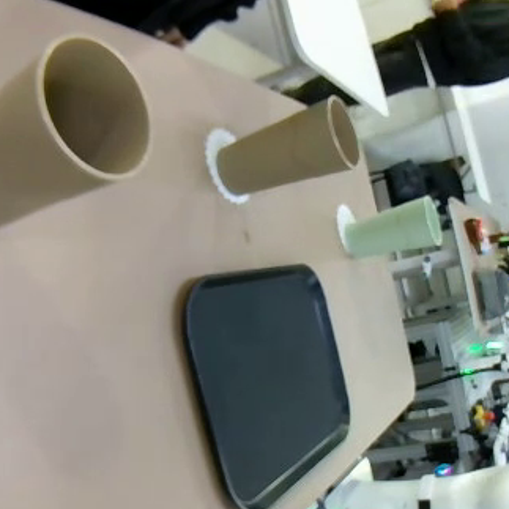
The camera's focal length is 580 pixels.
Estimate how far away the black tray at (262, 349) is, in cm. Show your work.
True span: about 25.9 cm
Edge pixels: (243, 273), (294, 483)
Span in pixels = sqrt((294 - 243)^2 + (483 - 273)^2) = 216 px
Distance = focal length * true span / span in pixels = 580 * 25.9 / 216 = 69.5 cm
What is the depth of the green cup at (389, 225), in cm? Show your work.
True span: about 7.1 cm
Edge pixels: (388, 210), (393, 251)
Span in pixels = sqrt((393 - 388)^2 + (251 - 210)^2) = 41 px
Distance = focal length * true span / span in pixels = 580 * 7.1 / 41 = 100.4 cm
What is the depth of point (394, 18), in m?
4.12
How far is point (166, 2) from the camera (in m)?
0.68
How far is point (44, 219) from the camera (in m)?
0.41
